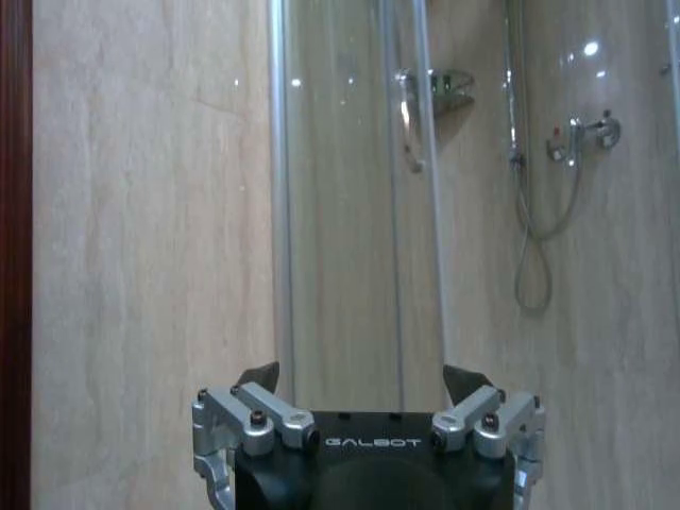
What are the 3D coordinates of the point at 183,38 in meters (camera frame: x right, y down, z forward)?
(-0.371, -0.378, 0.790)

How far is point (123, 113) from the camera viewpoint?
0.69 m

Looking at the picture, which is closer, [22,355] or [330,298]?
[22,355]

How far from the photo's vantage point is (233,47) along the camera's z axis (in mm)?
878

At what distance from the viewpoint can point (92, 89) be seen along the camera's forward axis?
66.1cm

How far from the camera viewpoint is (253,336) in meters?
0.86

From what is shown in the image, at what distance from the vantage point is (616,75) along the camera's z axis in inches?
42.82

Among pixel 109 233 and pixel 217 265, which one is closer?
pixel 109 233

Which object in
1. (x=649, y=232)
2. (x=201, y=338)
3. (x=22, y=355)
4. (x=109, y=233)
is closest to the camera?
(x=22, y=355)

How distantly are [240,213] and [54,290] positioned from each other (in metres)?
0.38

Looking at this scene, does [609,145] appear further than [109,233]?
Yes

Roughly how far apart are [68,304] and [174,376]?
0.22 metres

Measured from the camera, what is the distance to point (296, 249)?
906mm

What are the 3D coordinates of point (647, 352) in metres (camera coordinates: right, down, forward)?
(0.895, 0.208, 1.017)

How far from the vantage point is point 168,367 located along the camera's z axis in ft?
2.36

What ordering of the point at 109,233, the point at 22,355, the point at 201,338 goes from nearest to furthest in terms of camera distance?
1. the point at 22,355
2. the point at 109,233
3. the point at 201,338

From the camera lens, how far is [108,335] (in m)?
0.65

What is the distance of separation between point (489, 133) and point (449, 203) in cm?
25.4

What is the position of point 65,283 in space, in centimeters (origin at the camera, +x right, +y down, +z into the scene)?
(-49.7, 3.3, 61.2)

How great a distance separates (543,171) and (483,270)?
1.110 ft

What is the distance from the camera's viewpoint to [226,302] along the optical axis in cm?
82.0

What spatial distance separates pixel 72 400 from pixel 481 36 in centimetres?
155.3

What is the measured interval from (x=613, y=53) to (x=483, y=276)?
0.68m
